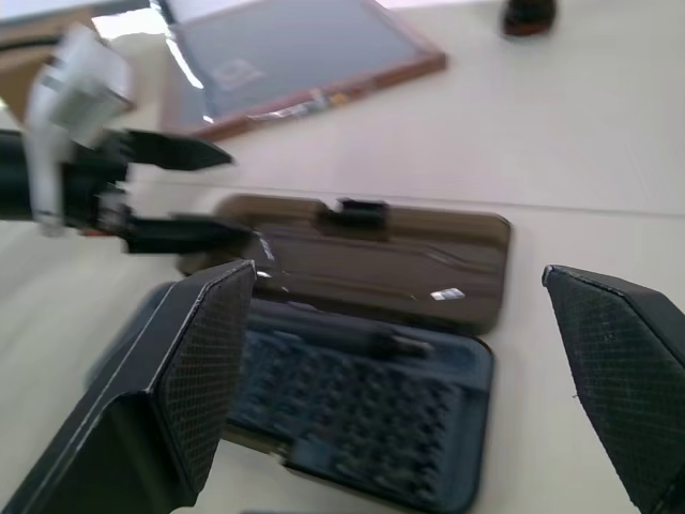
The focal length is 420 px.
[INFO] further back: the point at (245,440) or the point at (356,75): point at (356,75)
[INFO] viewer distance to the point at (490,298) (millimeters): 234
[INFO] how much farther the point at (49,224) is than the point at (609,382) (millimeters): 171
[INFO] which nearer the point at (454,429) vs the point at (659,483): point at (659,483)
